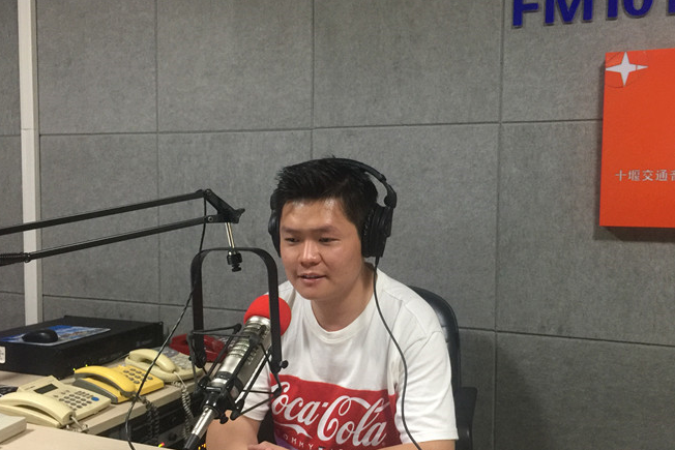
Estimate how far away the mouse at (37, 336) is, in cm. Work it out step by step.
Opposite edges: (21, 337), (58, 337)
Real span across the view: about 10.5 cm
Span in pixels = 58 - 21 = 37 px
Focal length: about 690 px
Distance from the camera = focal length * real span / span in pixels = 690 * 10.5 / 37 = 195.8 cm
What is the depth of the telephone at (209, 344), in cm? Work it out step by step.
Opposite edges: (173, 337), (221, 353)
Real span across the view: about 16.4 cm
Span in pixels = sqrt((221 - 173)^2 + (353 - 337)^2) = 51 px
Distance from the camera = focal length * real span / span in pixels = 690 * 16.4 / 51 = 221.9 cm
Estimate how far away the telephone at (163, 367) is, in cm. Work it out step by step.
Opposite edges: (129, 352), (190, 379)
Real span across the view: about 19.4 cm
Span in pixels = sqrt((190 - 129)^2 + (379 - 352)^2) = 67 px
Distance from the camera = focal length * real span / span in pixels = 690 * 19.4 / 67 = 199.8 cm
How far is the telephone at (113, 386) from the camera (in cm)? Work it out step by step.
Opposite edges: (74, 384), (162, 380)
Real span across the view: about 23.2 cm
Span in pixels = sqrt((162 - 74)^2 + (384 - 380)^2) = 88 px
Distance from the camera = focal length * real span / span in pixels = 690 * 23.2 / 88 = 181.9 cm
